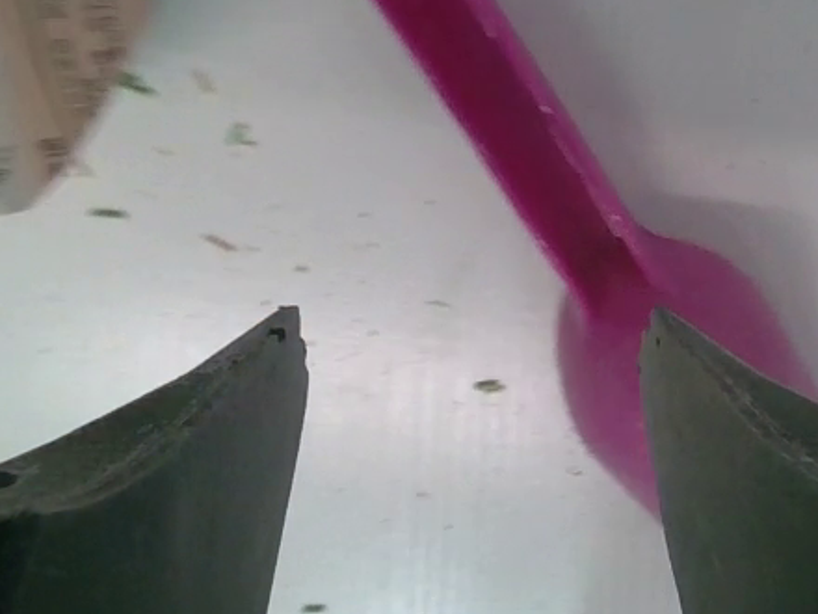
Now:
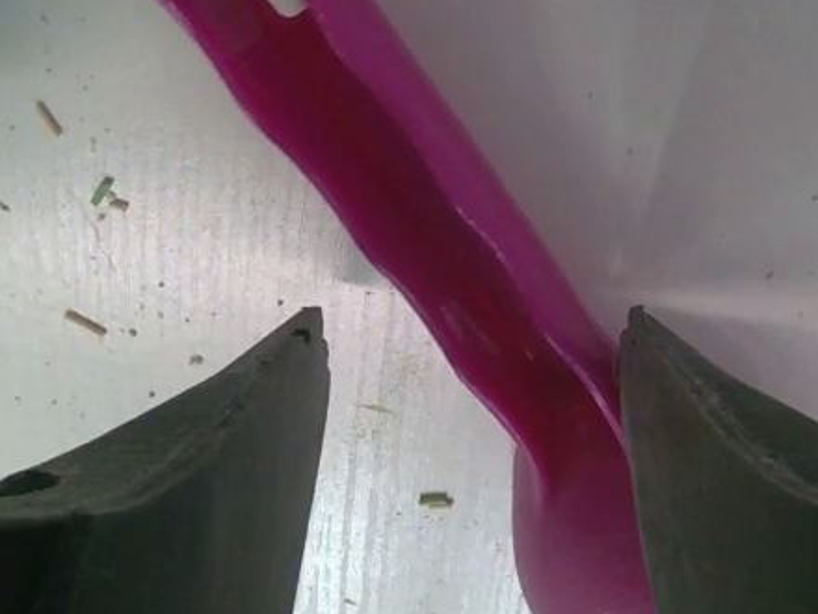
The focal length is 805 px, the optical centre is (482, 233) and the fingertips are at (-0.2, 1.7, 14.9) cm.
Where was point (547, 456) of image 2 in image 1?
[590, 293]
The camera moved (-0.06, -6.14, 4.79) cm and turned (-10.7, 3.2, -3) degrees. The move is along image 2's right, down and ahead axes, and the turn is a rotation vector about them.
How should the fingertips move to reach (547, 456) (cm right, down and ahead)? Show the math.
In image 1: (590, 293)
Lens distortion: small
Without the rotation = (590, 293) rotated by (10.7, -3.2, 3) degrees = (545, 147)
Disparity in y = 147 - 456 = -309 px
Pixels from centre = 147 - 233 = -86 px
Depth = (focal length * move down - pixels from centre * move ahead) / disparity = (805 * (-6.14) - (-86) * 4.79) / (-309) = (-4942.7 - (-411.94)) / (-309) = -4530.76 / (-309) = 14.7 cm
Right of the camera = (x - centre x) * depth / focal length = (547 - 482) * 14.7 / 805 = 1.2 cm
Down from the camera = (y - centre y) * depth / focal length = (456 - 233) * 14.7 / 805 = 4.1 cm
Offset = (right, down, depth) - fingertips = (1.2, 4.1, 14.7) - (-0.2, 1.7, 14.9) = (1.4, 2.4, -0.2) cm
Is that point where the fingertips would close? maybe
